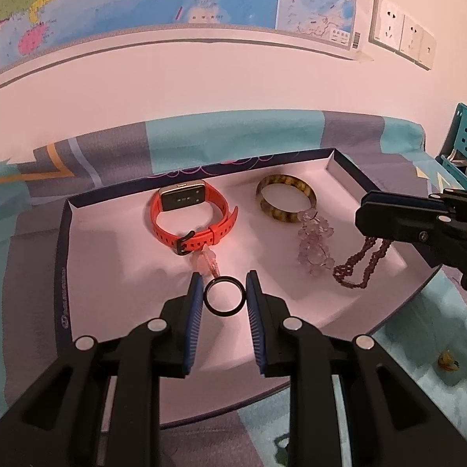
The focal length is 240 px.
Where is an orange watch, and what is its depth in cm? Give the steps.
Pixel: (174, 197)
Endpoints: (158, 190), (219, 241)
Span in pixels = sqrt((219 - 158)^2 + (241 - 190)^2) = 80 px
Physical span ≈ 6.8 cm
Distance from the camera = focal length * physical span / span in pixels = 240 * 6.8 / 80 = 20.4 cm
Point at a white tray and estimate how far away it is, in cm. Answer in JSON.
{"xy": [124, 275], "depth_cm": 16.8}
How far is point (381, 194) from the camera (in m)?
0.11
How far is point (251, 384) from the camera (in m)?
0.12
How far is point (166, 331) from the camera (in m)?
0.07
